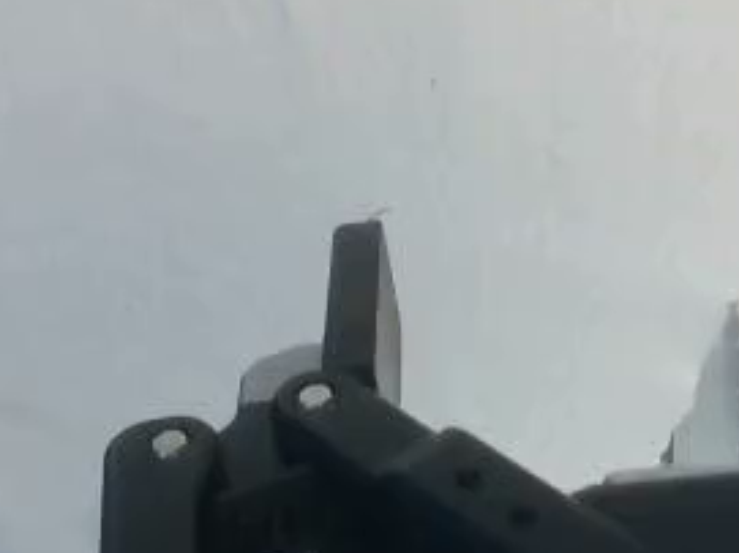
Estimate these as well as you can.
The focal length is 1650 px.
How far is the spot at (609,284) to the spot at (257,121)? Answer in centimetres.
16.2 cm
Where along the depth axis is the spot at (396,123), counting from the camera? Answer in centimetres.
65.1 cm
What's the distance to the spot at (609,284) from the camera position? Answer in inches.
27.4 in
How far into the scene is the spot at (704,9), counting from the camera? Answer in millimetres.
607 mm
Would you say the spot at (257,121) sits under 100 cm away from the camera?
Yes
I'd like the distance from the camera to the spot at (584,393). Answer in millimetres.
739 mm
